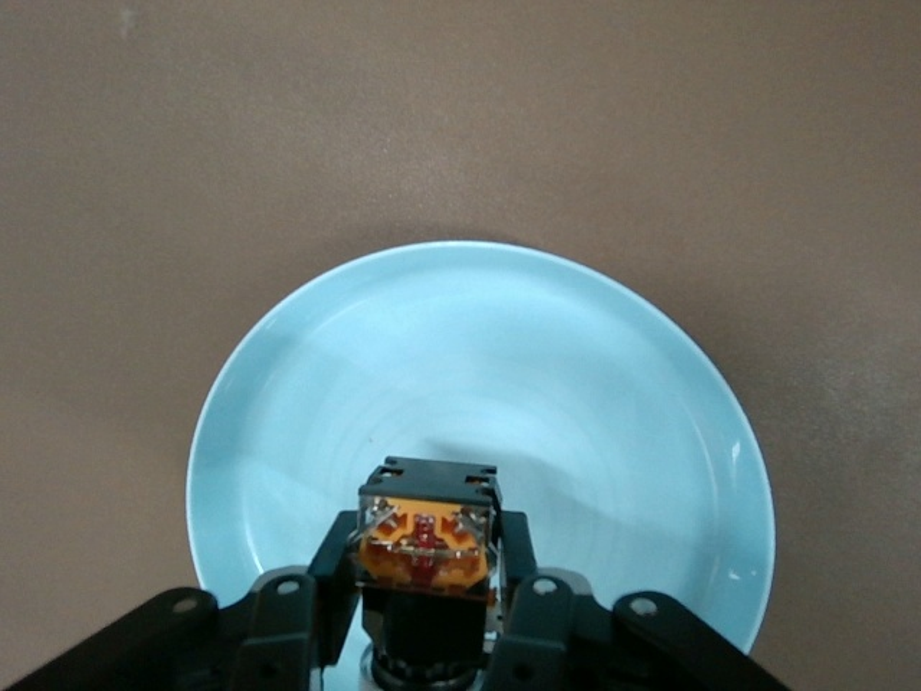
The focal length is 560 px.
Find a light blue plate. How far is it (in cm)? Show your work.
Pixel: (507, 356)
Opposite edges: (203, 410), (762, 459)
Size in the image = sqrt((762 - 203)^2 + (459 - 410)^2) = 561 px
Real size ≈ 17.2 cm
Depth = focal length * real size / size in the image = 560 * 17.2 / 561 = 17.2 cm
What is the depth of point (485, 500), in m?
0.136
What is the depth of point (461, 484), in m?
0.145
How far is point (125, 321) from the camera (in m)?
0.201
